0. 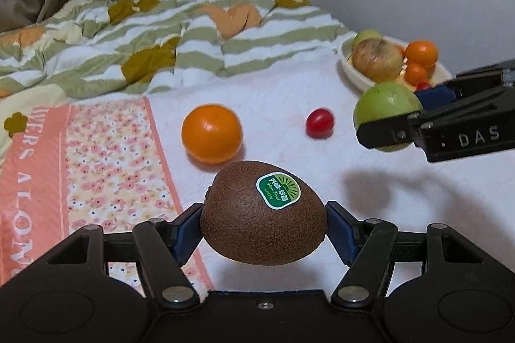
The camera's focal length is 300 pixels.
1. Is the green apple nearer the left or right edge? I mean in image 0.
right
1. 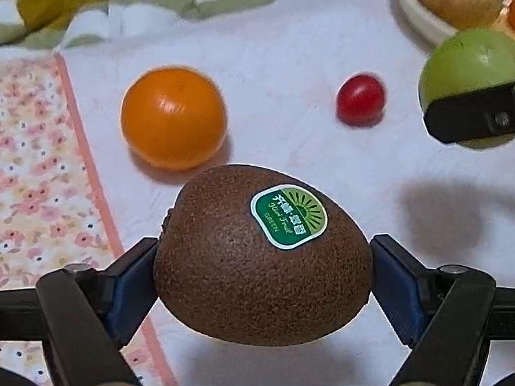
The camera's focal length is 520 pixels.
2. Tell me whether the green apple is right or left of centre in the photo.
right
